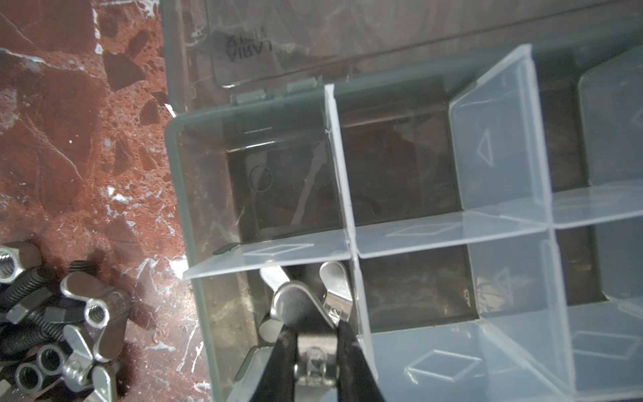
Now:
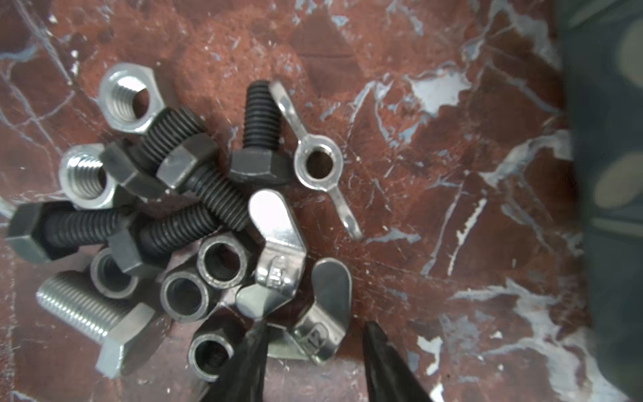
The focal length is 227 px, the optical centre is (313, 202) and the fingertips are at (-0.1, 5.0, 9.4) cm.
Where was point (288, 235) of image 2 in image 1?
[83, 349]
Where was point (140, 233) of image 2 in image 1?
[2, 342]
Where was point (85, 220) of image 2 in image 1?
out of view
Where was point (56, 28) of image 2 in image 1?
out of view
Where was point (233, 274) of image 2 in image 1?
[58, 366]
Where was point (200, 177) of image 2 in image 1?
[38, 312]
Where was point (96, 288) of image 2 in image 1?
out of view
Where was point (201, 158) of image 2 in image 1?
[34, 306]
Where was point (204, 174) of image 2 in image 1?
[41, 310]
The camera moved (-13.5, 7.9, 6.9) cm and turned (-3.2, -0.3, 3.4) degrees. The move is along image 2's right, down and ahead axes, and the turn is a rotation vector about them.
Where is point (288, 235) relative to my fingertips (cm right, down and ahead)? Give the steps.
In image 1: (83, 349)
Lens distortion: small
Without the rotation = (83, 349) rotated by (3.2, 0.3, -3.4) degrees = (102, 344)
Disparity in x = 102 − 288 = -186 px
Pixels from centre = 102 − 313 = -211 px
Depth = (focal length × move right − pixels from centre × move ahead) / disparity = (227 × (-13.5) − (-211) × 6.9) / (-186) = (-3064.5 − (-1455.9)) / (-186) = -1608.6 / (-186) = 8.6 cm
Right of the camera = (x − centre x) × depth / focal length = (288 − 313) × 8.6 / 227 = -0.9 cm
Down from the camera = (y − centre y) × depth / focal length = (235 − 202) × 8.6 / 227 = 1.3 cm
Offset = (right, down, depth) − fingertips = (-0.9, 1.3, 8.6) − (-0.1, 5.0, 9.4) = (-0.8, -3.7, -0.8) cm
Would closing now pinch that exact spot? no
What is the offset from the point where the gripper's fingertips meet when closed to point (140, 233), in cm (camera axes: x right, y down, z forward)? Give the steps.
In image 1: (2, 342)
Lens distortion: small
Without the rotation = (2, 342) rotated by (3.2, 0.3, -3.4) degrees = (24, 341)
Disparity in x = 24 − 140 = -116 px
Pixels from centre = 24 − 313 = -289 px
Depth = (focal length × move right − pixels from centre × move ahead) / disparity = (227 × (-13.5) − (-289) × 6.9) / (-116) = (-3064.5 − (-1994.1)) / (-116) = -1070.4 / (-116) = 9.2 cm
Right of the camera = (x − centre x) × depth / focal length = (140 − 313) × 9.2 / 227 = -7.0 cm
Down from the camera = (y − centre y) × depth / focal length = (233 − 202) × 9.2 / 227 = 1.3 cm
Offset = (right, down, depth) − fingertips = (-7.0, 1.3, 9.2) − (-0.1, 5.0, 9.4) = (-6.9, -3.7, -0.2) cm
Would closing now pinch that exact spot? no
